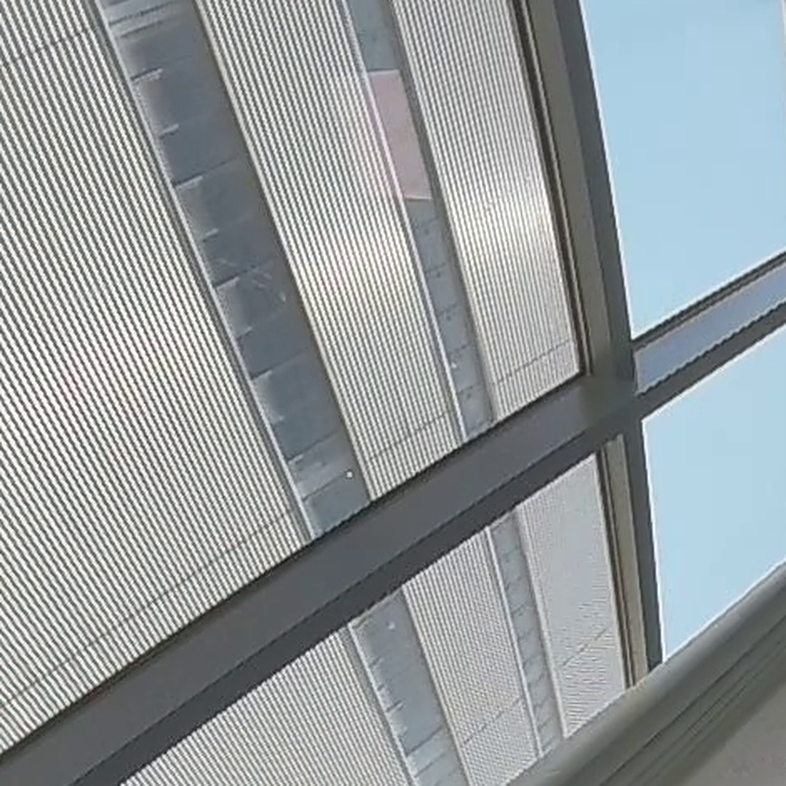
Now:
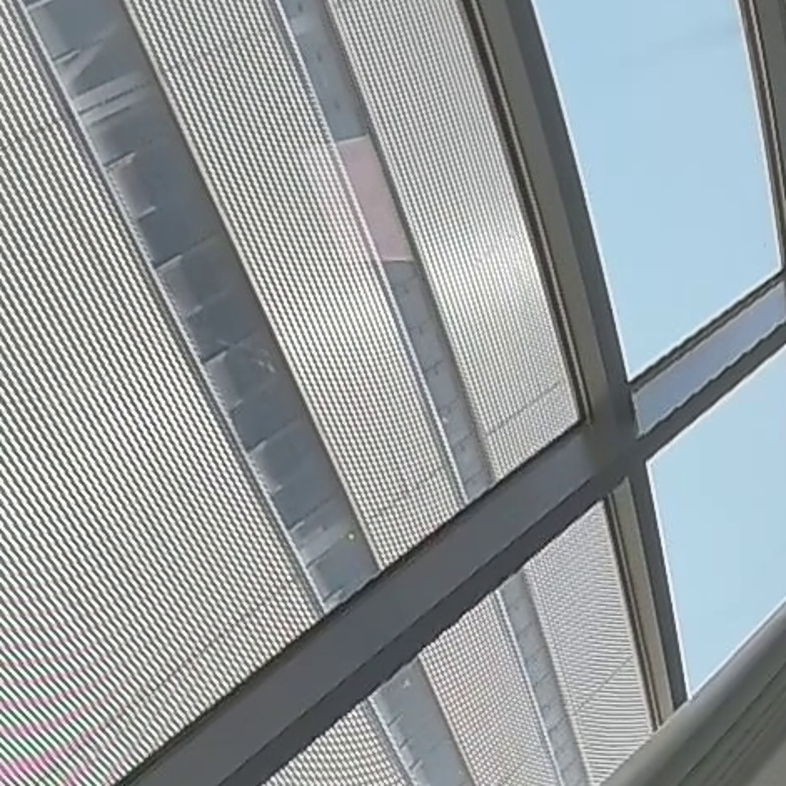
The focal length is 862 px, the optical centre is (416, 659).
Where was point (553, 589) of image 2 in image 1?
[543, 540]
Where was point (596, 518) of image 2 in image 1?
[587, 471]
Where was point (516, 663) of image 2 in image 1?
[502, 613]
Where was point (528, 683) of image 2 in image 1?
[512, 633]
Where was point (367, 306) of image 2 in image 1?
[384, 241]
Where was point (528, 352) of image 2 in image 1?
[538, 302]
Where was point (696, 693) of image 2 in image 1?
[672, 656]
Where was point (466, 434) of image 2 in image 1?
[474, 380]
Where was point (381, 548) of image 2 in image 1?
[375, 485]
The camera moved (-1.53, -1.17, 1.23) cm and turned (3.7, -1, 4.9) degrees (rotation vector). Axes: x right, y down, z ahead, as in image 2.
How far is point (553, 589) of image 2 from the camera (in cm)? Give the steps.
Match in image 1: (543, 540)
Lens distortion: small
With the camera's turn undone = (543, 540) rotated by (-3.7, 1, -4.9) degrees = (549, 585)
Shift in x = 549 - 553 = -4 px, too small to triangulate
Estimated depth ≈ 181.3 cm
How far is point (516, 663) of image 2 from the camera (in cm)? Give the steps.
Match in image 1: (502, 613)
Lens distortion: small
With the camera's turn undone = (502, 613) rotated by (-3.7, 1, -4.9) degrees = (515, 661)
Shift in y = 661 - 663 = -2 px, too small to triangulate
Estimated depth ≈ 181.1 cm
